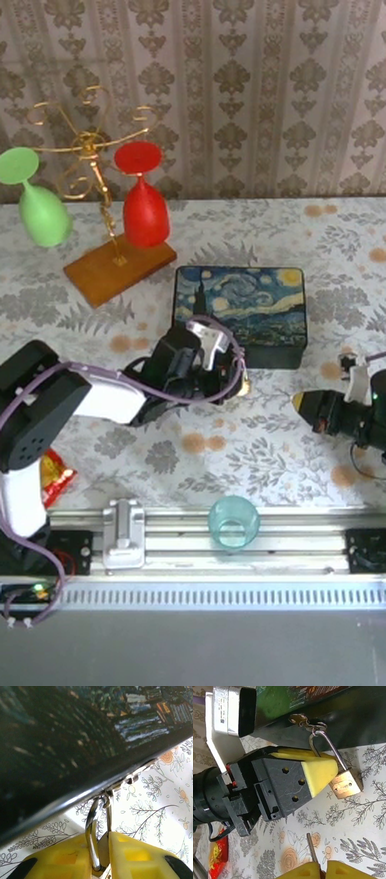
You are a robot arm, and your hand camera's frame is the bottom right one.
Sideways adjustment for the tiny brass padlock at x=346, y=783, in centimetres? Right 2.6 centimetres.
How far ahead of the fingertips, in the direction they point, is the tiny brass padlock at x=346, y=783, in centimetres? 11.9 centimetres.
